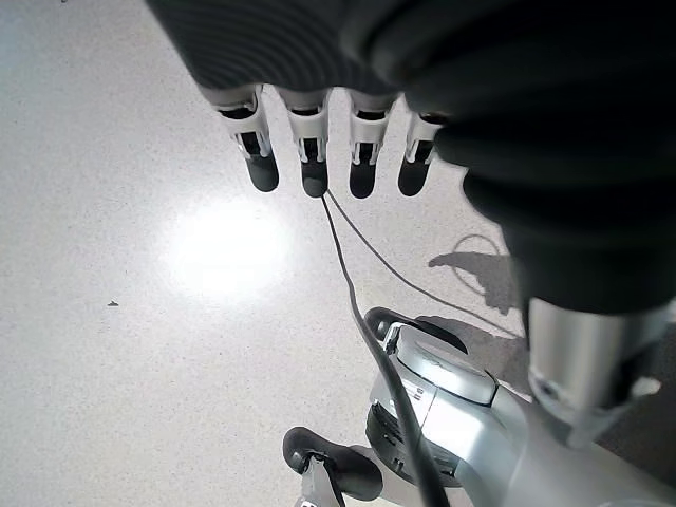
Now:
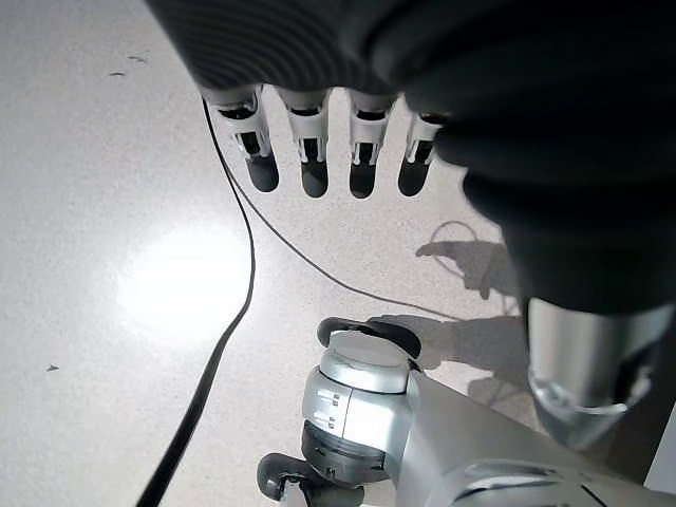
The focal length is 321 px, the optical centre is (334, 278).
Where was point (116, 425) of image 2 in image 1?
[161, 368]
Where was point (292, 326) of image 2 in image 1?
[340, 309]
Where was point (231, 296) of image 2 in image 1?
[288, 268]
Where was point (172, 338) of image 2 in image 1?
[226, 297]
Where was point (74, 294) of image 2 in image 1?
[143, 238]
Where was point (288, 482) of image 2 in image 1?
[314, 458]
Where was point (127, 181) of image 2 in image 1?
[209, 138]
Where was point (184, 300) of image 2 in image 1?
[242, 263]
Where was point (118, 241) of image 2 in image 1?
[192, 195]
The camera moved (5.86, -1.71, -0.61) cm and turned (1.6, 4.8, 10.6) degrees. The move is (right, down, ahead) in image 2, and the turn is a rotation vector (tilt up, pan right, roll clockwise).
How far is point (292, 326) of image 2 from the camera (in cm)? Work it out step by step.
Match in image 1: (340, 309)
Lens distortion: small
Without the rotation = (340, 309) rotated by (-1.6, -4.8, -10.6) degrees = (320, 319)
Shift in x = 320 - 292 = 28 px
Pixels from centre = 320 - 334 = -14 px
Depth = (focal length · move right - pixels from centre · move ahead) / shift = (321 · 5.86 - (-14) · (-0.61)) / 28 = (1881.06 - 8.54) / 28 = 1872.52 / 28 = 66.9 cm
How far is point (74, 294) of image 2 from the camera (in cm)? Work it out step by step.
Match in image 1: (143, 238)
Lens distortion: small
Without the rotation = (143, 238) rotated by (-1.6, -4.8, -10.6) degrees = (101, 285)
Shift in x = 101 - 74 = 27 px
Pixels from centre = 101 - 334 = -233 px
Depth = (focal length · move right - pixels from centre · move ahead) / shift = (321 · 5.86 - (-233) · (-0.61)) / 27 = (1881.06 - 142.13) / 27 = 1738.93 / 27 = 64.4 cm
